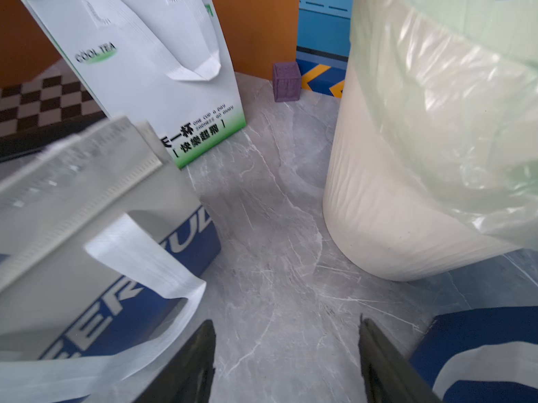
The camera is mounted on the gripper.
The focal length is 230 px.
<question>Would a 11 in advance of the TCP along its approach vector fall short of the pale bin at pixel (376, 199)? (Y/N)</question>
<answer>N</answer>
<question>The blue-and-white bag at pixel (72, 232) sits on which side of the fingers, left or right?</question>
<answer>I'd say left.</answer>
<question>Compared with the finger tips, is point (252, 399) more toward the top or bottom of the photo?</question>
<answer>Point (252, 399) is closer to the bottom edge than the finger tips.</answer>
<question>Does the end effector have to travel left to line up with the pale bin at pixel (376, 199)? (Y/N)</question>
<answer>N</answer>
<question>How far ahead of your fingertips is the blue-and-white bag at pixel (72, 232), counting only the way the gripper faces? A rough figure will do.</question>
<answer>About 0.03 m, forward only.</answer>
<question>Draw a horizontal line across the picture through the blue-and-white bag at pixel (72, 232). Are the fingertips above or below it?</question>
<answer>The fingertips appear below the blue-and-white bag at pixel (72, 232) in the picture.</answer>
